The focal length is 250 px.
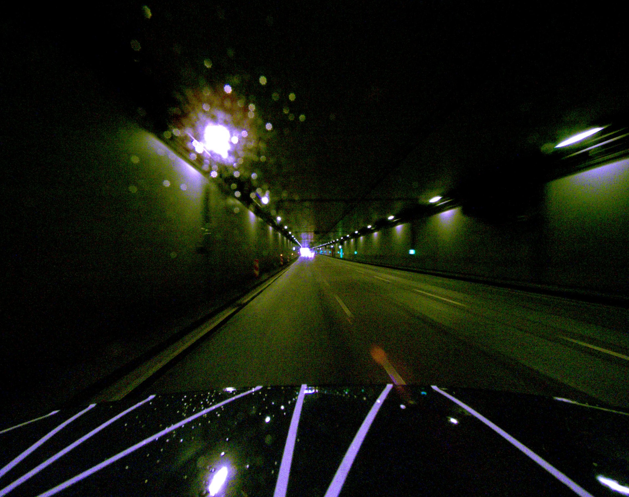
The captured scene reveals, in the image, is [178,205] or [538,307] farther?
[538,307]

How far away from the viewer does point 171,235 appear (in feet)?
20.6

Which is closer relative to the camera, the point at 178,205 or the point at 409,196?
the point at 178,205

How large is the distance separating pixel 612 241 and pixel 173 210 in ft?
41.2

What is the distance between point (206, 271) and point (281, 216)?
625 inches

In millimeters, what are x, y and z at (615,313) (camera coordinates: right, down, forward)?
(7532, 1634, 6617)

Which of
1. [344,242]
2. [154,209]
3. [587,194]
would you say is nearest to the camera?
[154,209]

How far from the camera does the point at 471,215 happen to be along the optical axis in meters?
13.3

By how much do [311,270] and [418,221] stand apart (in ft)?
33.5

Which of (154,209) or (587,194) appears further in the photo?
(587,194)

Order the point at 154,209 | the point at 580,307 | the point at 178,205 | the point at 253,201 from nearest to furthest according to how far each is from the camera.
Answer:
the point at 154,209 < the point at 178,205 < the point at 580,307 < the point at 253,201

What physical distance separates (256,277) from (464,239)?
12407 mm

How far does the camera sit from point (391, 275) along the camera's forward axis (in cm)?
1792

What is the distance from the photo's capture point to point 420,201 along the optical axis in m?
17.3

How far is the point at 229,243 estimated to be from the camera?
11.1 metres

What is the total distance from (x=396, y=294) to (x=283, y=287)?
214 inches

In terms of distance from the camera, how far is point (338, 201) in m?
17.0

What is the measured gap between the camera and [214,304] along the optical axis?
313 inches

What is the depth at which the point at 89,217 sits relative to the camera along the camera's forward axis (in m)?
3.91

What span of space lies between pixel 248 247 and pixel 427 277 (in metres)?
11.2

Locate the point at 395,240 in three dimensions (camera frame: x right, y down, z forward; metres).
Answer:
(8.27, -0.74, 26.48)

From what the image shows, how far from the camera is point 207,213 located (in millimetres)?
8679

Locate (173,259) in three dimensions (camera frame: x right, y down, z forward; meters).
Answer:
(-3.64, 0.28, 6.33)
